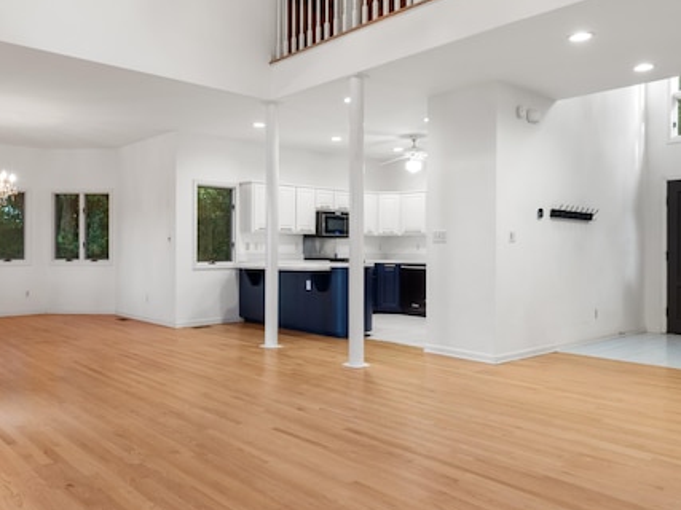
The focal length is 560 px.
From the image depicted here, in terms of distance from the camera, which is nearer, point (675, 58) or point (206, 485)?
point (206, 485)

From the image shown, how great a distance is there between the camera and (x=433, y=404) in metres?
4.26

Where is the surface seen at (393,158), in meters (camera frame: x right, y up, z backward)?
(0.97, 1.83, -10.86)

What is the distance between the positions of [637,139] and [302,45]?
5.03 meters

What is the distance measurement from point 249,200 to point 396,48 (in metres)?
4.04

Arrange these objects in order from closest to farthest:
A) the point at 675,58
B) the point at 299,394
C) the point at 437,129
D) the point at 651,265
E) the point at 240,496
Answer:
the point at 240,496, the point at 299,394, the point at 675,58, the point at 437,129, the point at 651,265

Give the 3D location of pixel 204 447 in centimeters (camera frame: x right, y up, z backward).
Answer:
(-78, -110, -316)

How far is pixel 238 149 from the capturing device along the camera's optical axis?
28.8ft

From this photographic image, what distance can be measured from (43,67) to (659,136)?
791 cm

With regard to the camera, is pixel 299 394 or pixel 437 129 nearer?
pixel 299 394

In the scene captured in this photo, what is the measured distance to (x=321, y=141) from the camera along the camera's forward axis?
9.02 meters

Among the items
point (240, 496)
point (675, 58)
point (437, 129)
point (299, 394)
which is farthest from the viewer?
point (437, 129)

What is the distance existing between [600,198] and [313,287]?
3.79m

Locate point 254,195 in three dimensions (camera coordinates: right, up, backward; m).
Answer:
(-1.33, 0.91, -8.51)

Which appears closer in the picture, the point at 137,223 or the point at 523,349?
the point at 523,349

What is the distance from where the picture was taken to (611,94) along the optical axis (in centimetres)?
783

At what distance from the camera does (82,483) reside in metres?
2.60

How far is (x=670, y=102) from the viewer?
327 inches

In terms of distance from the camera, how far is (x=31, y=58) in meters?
4.74

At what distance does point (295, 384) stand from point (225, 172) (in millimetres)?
4722

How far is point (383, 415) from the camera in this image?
3.93m

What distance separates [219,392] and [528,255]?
3619mm

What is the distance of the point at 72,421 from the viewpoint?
140 inches
